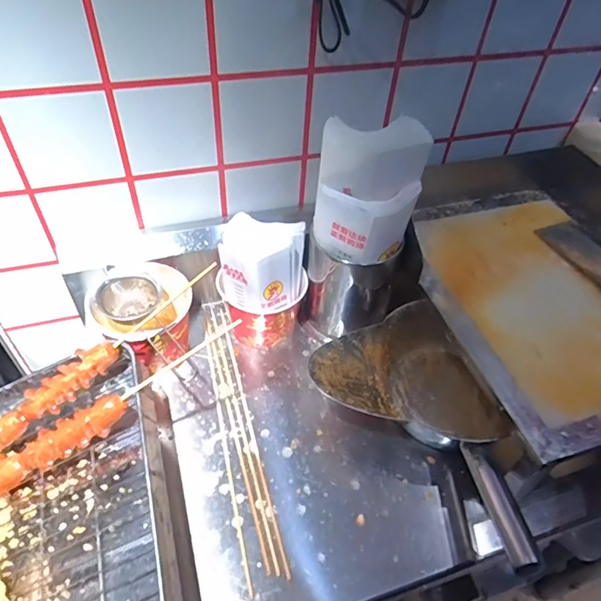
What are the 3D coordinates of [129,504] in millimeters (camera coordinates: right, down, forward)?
(-167, 199, 462)

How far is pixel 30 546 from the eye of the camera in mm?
463

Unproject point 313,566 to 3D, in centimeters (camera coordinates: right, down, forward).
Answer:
(1.4, 28.4, 50.6)

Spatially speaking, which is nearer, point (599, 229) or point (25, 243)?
point (25, 243)

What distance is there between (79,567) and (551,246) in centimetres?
70.7

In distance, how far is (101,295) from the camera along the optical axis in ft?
2.02

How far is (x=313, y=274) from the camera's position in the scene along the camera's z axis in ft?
2.17

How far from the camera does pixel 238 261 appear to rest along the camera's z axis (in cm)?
60.8

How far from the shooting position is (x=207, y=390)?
643mm

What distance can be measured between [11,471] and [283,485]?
0.29 meters

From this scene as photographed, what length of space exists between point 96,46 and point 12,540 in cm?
50.7

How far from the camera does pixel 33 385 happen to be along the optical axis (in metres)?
0.54

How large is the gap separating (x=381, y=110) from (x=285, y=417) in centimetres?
44.3

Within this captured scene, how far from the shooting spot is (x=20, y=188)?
568mm

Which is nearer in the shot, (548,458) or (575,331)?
(548,458)

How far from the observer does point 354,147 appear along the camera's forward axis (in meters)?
0.50

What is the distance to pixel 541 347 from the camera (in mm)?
569

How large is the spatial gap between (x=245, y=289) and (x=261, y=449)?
20.8cm

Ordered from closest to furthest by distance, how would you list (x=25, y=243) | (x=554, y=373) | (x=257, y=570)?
(x=257, y=570), (x=554, y=373), (x=25, y=243)

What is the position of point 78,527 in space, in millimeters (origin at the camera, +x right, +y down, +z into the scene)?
(-217, 222, 463)

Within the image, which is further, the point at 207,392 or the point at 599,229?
the point at 599,229

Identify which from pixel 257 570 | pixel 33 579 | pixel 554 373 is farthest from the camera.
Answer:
pixel 554 373

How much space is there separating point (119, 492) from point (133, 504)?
21 millimetres
